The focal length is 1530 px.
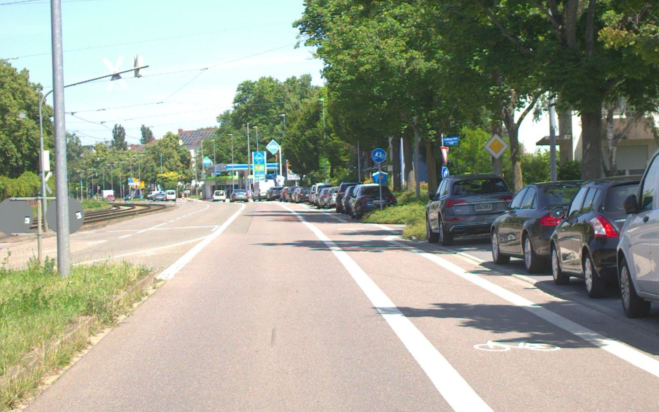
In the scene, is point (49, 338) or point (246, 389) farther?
point (49, 338)

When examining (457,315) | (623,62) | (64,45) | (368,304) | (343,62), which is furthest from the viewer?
(343,62)

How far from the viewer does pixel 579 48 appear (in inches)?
1325

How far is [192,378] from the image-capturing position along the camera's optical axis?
11.6 meters

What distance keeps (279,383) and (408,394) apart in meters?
1.08

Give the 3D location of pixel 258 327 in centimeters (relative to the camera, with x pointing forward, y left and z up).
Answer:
(1576, 73, -125)

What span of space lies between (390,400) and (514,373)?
1.78 meters

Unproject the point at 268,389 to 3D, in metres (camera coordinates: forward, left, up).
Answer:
(11.10, 0.44, -1.32)

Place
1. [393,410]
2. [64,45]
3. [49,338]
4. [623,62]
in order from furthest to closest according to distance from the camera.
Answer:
1. [623,62]
2. [64,45]
3. [49,338]
4. [393,410]

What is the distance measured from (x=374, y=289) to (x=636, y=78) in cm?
1434

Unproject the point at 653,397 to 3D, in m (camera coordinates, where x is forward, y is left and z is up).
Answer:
(10.80, -2.28, -1.34)

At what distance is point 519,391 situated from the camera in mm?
11084

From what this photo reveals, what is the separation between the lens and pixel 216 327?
15.8 m

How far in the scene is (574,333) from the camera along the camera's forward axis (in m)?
15.3

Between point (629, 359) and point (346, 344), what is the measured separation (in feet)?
8.72

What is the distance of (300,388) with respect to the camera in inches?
439

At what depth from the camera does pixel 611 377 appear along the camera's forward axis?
11.9 metres

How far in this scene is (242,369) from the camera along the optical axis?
1217 centimetres

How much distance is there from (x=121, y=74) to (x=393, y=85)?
12.1 metres

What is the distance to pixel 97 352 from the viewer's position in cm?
1345

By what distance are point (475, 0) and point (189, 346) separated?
24.0 m

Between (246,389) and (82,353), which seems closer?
(246,389)

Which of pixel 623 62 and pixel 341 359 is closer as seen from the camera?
pixel 341 359
